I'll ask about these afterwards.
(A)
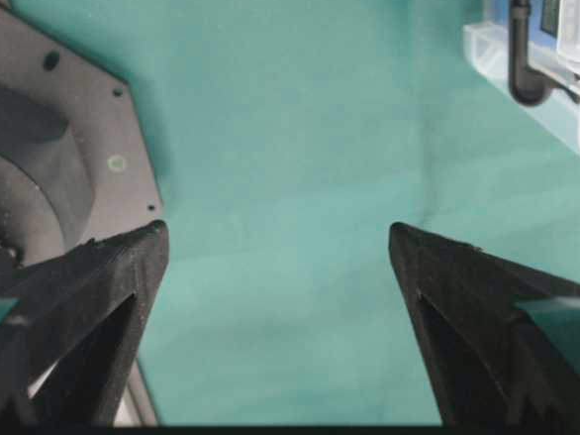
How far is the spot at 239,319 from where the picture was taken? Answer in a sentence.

It's 19.1 in away.

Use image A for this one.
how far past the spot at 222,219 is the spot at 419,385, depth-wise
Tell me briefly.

Something like 4.0 in.

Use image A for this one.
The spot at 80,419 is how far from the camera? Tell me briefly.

About 4.9 in from the camera.

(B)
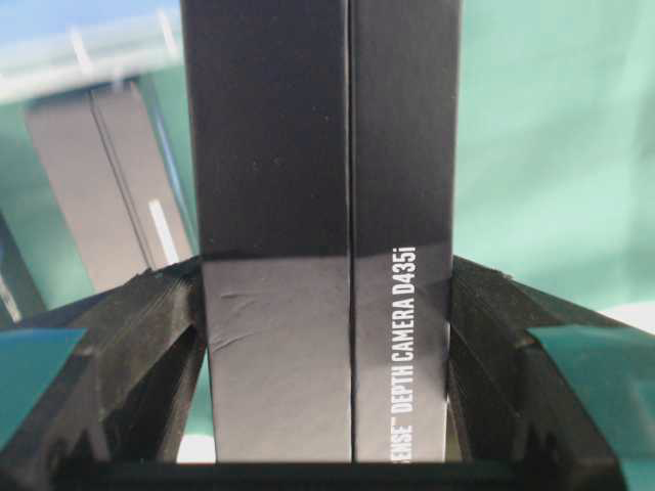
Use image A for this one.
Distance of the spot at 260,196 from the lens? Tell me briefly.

17.2 in.

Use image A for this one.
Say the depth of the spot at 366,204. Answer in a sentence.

It's about 17.7 in away.

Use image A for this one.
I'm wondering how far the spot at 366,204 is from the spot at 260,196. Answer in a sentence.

It's about 3.0 in.

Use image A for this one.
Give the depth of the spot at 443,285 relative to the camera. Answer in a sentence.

The depth is 4.9 in.

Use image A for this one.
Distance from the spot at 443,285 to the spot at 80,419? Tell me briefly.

Just about 3.0 in.

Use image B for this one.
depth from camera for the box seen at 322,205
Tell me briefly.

About 5.3 in.

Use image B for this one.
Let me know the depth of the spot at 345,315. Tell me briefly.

About 5.6 in from the camera.

